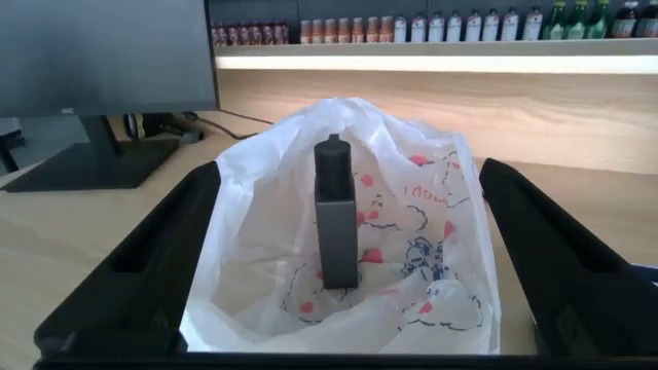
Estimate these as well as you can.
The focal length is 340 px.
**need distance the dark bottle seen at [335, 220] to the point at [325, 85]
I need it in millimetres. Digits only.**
352

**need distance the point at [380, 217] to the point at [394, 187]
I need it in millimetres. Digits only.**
39

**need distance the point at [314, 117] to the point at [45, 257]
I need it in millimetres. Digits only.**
379

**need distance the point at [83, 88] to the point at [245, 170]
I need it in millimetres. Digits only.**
451

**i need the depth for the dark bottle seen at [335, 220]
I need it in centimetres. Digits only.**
27.3

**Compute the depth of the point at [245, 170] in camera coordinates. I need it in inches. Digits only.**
10.5

